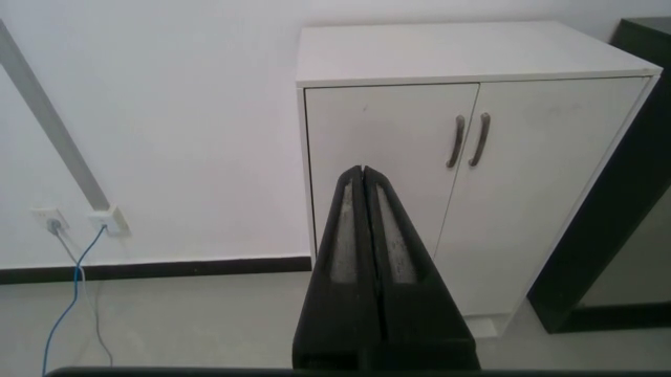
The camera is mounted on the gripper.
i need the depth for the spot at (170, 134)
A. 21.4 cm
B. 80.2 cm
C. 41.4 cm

B

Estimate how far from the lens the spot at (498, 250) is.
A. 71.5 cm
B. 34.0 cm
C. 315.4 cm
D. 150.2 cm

A

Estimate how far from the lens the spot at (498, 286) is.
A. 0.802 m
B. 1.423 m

A

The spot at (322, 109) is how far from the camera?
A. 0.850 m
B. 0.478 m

B

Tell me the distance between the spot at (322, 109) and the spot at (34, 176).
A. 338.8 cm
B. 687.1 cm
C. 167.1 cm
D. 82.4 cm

D

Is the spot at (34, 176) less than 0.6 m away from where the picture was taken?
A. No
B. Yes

A

